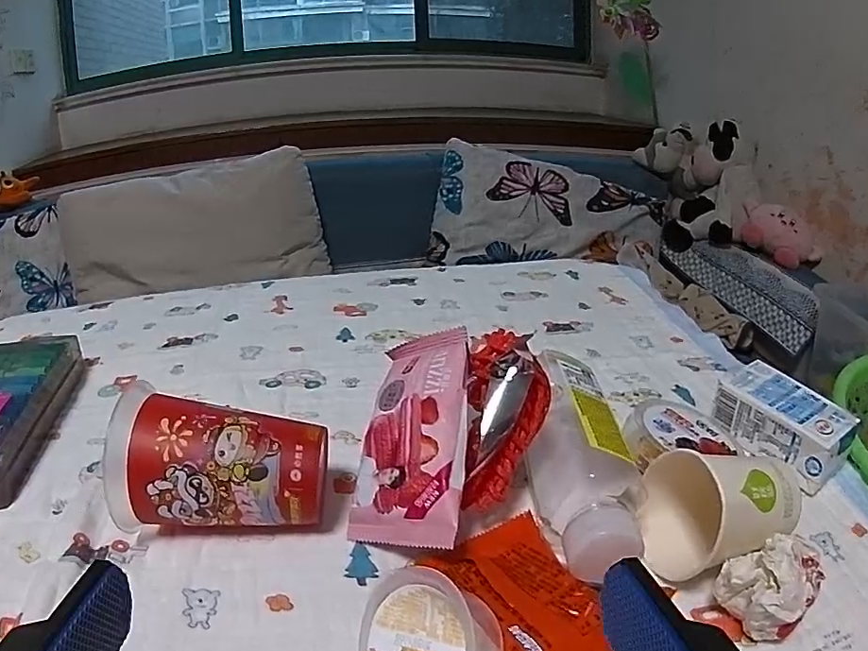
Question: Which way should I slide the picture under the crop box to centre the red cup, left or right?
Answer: Right

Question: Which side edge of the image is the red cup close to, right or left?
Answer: Left

